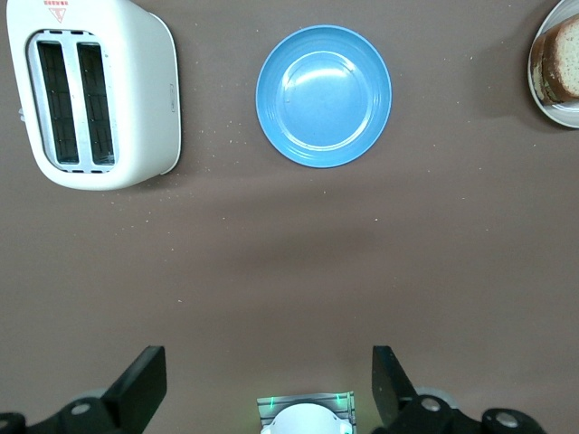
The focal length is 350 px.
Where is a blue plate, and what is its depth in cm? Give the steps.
Position in the image: (324, 88)
Endpoints: (323, 25), (323, 166)
Span in pixels = 166 − 25 = 141 px
Real span ≈ 19.7 cm
Depth = focal length × real span ÷ span in pixels = 350 × 19.7 ÷ 141 = 48.9 cm
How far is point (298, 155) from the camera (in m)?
0.54
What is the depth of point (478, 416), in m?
0.71
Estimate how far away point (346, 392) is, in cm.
70.0
